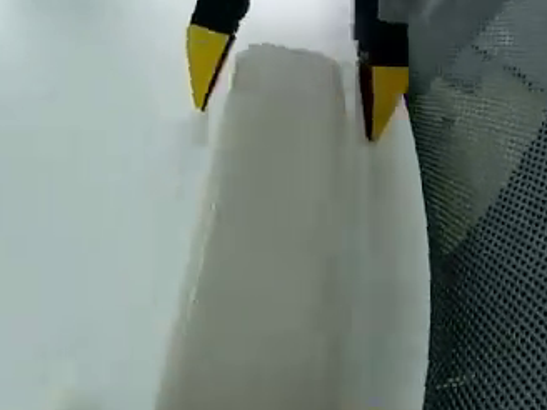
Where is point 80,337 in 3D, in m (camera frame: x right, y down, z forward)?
(-0.073, 0.049, 0.113)

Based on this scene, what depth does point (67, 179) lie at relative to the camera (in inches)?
5.99

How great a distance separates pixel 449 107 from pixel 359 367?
0.612ft

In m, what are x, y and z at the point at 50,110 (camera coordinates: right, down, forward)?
(-0.131, -0.062, 0.179)

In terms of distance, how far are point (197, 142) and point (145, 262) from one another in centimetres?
7.0

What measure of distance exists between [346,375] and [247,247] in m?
0.06

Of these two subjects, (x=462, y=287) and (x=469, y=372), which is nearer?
(x=469, y=372)

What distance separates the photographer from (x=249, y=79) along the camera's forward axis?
0.18 metres

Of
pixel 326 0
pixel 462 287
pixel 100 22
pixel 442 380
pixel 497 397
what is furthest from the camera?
pixel 326 0

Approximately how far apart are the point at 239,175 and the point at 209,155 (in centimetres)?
3.1

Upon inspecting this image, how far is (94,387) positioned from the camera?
0.10 meters

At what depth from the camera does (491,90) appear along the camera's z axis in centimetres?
19.3

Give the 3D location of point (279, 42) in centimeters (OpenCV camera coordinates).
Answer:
(0.8, -12.3, 24.9)

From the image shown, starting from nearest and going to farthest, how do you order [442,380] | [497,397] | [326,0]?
[497,397]
[442,380]
[326,0]

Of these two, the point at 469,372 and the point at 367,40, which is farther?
the point at 367,40

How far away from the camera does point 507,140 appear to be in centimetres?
17.2

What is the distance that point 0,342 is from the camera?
104 mm

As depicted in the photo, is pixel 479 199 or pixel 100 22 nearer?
pixel 479 199

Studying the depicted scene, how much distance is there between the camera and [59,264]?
128 mm

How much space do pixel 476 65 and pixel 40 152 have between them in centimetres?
28.2

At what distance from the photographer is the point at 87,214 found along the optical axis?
143mm

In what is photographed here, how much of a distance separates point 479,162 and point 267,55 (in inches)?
5.44

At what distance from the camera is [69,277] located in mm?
126
